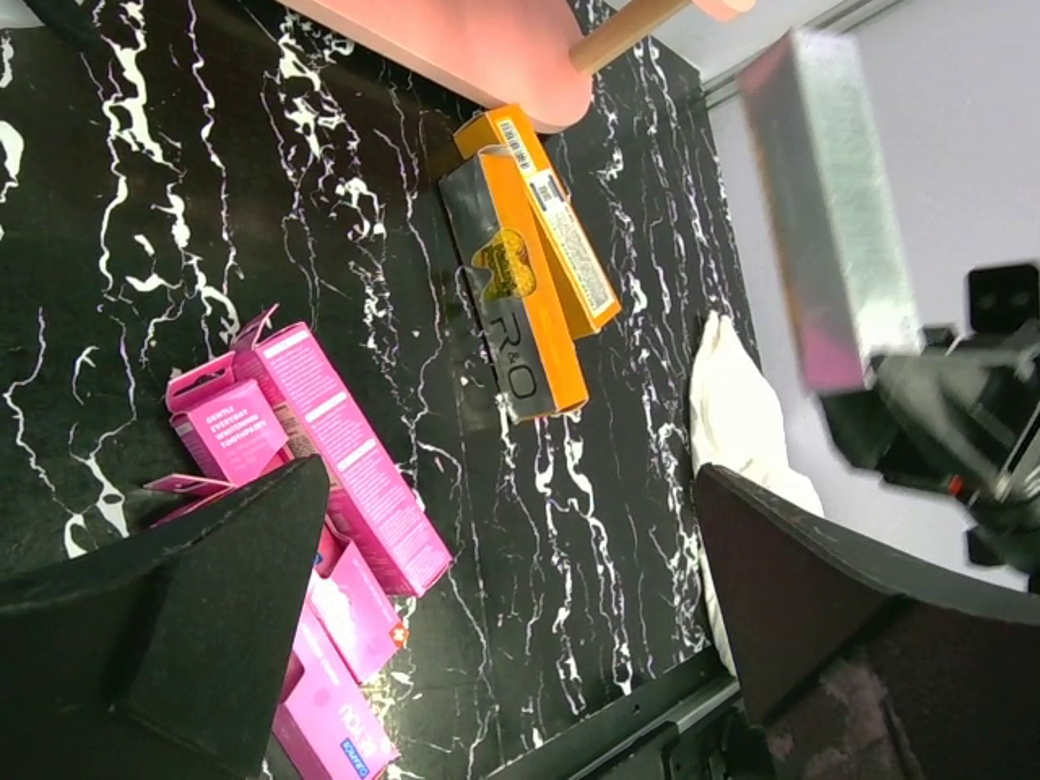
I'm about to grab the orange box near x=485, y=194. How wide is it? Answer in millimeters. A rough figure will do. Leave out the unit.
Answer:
57
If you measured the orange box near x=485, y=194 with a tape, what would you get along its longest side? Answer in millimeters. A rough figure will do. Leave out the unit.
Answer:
187
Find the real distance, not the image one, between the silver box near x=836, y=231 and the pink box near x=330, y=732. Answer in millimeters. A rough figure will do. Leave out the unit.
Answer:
334
